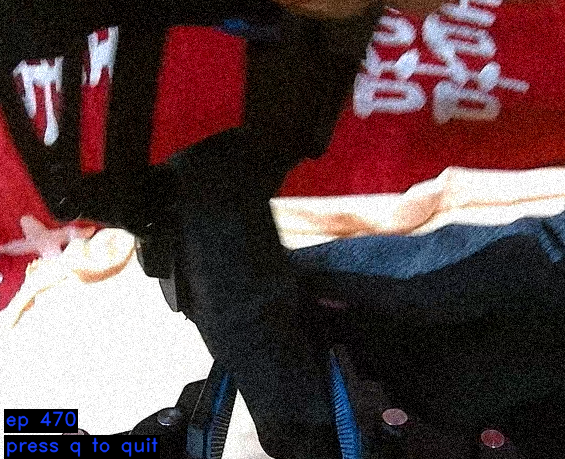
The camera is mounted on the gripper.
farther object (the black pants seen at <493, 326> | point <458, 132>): Point <458, 132>
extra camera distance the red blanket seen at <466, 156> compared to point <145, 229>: 7 in
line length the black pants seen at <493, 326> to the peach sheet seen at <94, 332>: 12 in
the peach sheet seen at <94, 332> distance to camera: 10 in
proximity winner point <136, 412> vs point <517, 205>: Point <136, 412>
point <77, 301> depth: 11 in
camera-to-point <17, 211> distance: 12 in
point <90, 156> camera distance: 10 in
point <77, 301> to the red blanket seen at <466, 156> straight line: 16 in
